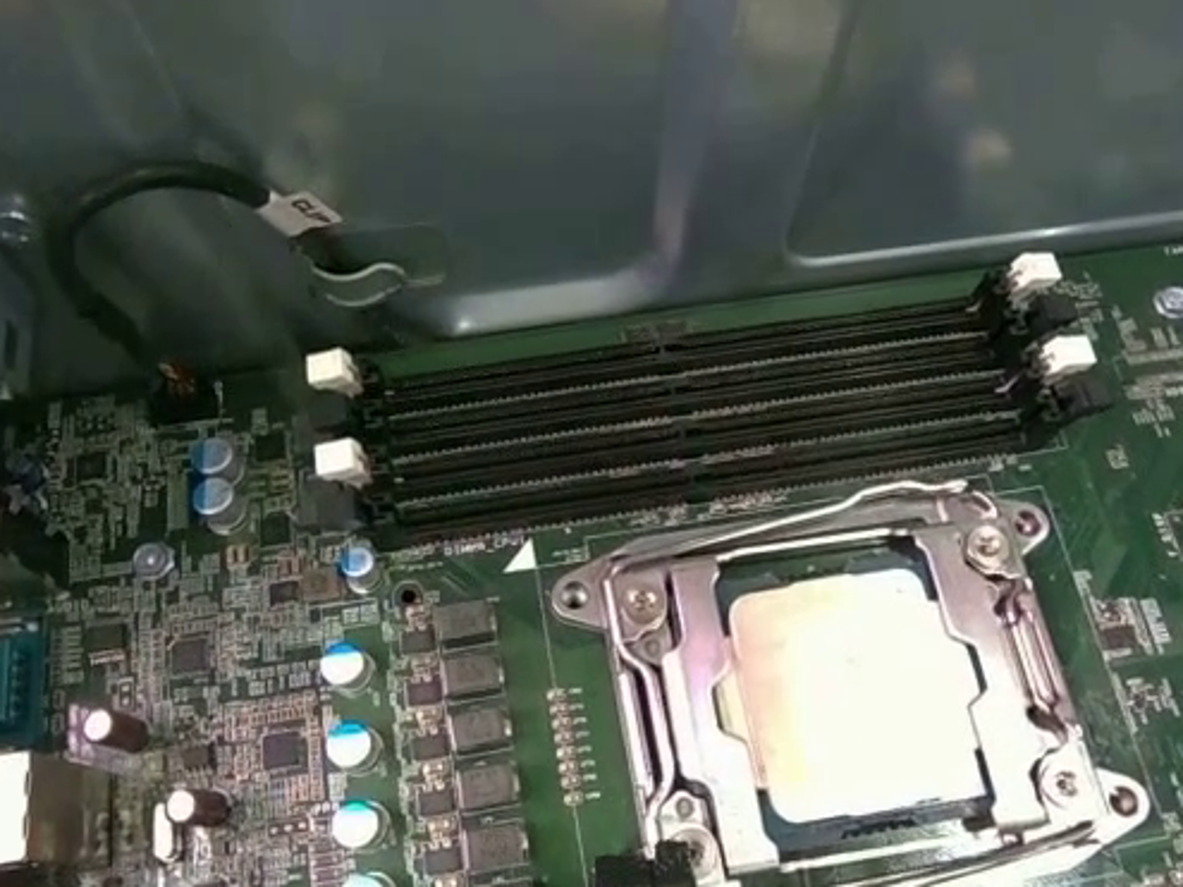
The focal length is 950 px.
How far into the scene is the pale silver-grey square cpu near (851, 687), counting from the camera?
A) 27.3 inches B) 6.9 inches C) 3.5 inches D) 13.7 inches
B
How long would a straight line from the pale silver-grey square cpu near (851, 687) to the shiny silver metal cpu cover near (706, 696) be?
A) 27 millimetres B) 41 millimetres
A
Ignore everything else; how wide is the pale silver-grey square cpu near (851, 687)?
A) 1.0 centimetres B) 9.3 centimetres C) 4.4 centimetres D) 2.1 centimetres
C
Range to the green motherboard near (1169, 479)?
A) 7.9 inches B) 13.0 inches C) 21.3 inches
A
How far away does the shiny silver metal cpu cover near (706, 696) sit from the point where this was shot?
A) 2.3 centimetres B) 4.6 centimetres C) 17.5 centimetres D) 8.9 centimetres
C
